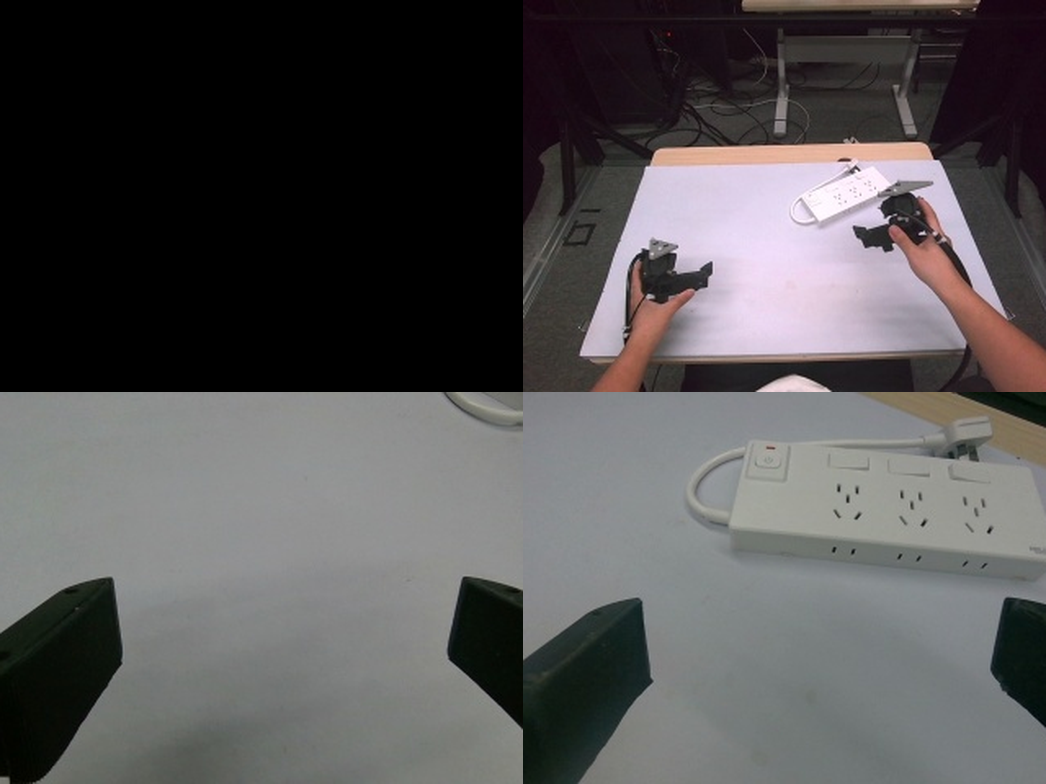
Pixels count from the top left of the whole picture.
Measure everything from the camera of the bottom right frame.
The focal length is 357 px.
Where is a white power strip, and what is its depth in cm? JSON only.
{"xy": [896, 507], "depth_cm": 24.0}
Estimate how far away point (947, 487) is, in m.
0.250
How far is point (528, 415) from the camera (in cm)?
31.8
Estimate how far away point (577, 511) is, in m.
0.263
